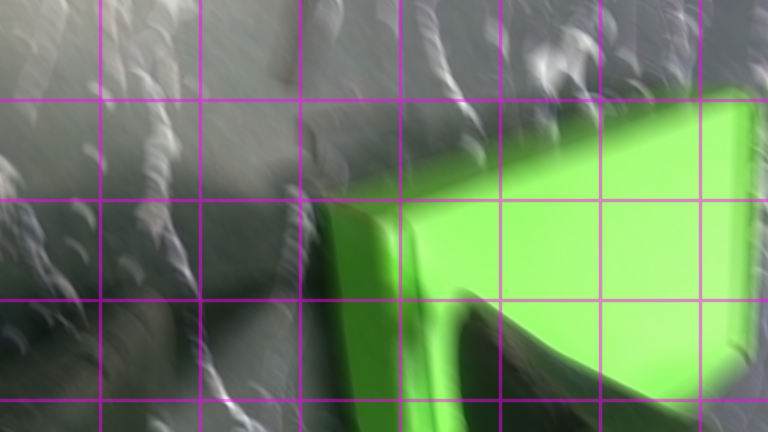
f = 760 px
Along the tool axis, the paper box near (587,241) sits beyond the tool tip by 1.0 inches.
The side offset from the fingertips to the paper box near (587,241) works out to 2.6 inches right.
